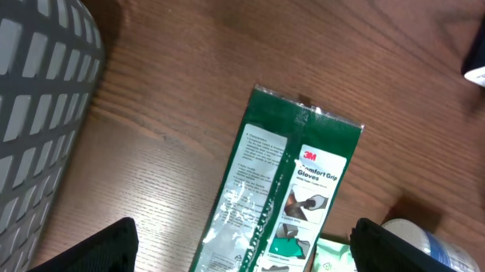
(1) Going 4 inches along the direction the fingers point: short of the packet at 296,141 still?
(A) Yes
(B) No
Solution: (A)
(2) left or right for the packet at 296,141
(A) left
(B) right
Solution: (B)
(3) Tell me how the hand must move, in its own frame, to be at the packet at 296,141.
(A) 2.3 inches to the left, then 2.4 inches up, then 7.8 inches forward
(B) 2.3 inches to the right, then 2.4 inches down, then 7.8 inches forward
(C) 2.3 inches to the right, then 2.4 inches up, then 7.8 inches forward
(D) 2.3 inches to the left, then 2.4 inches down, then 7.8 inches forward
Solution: (B)
